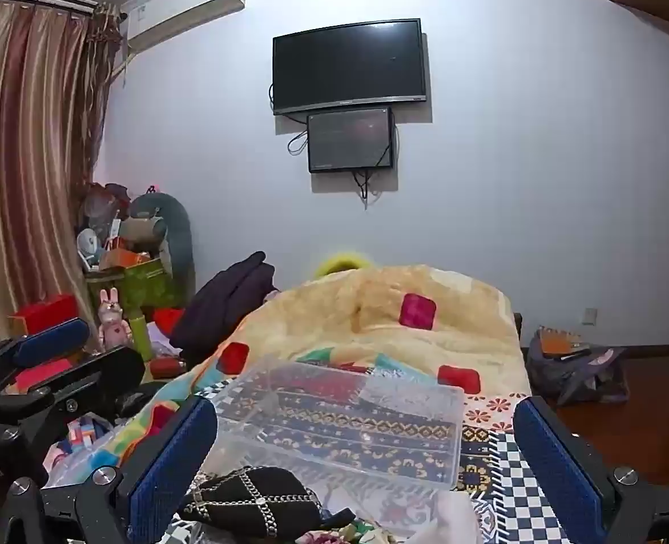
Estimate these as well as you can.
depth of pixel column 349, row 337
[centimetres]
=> It's 81.3 centimetres away.
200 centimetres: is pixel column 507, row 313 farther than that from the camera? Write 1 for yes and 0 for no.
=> 0
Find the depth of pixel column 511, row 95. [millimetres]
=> Looks like 1352 millimetres.
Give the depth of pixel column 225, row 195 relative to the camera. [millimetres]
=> 1827 millimetres from the camera.
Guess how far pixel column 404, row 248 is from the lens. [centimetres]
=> 165.9 centimetres, roughly.
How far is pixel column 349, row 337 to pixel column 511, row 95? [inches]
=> My estimate is 54.1 inches.
